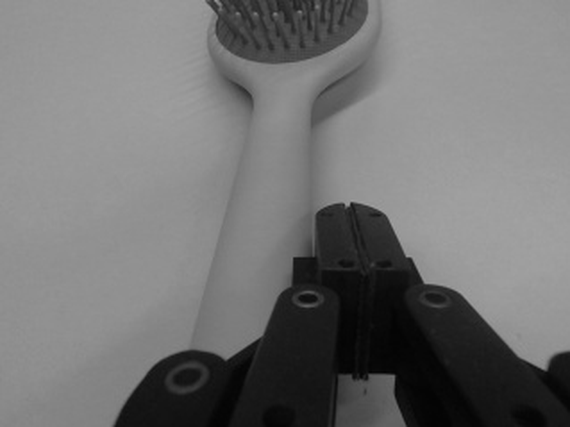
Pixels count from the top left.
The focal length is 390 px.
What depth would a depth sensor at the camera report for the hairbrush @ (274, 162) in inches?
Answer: 4.2 in
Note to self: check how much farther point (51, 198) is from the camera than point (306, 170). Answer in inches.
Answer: 1.4 in
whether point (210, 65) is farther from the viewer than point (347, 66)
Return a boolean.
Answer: true
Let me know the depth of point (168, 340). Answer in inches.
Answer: 4.5 in
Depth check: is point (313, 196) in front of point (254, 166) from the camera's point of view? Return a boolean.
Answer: false
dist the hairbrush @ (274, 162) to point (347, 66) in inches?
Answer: 2.4 in
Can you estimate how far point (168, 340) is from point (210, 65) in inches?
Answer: 4.7 in
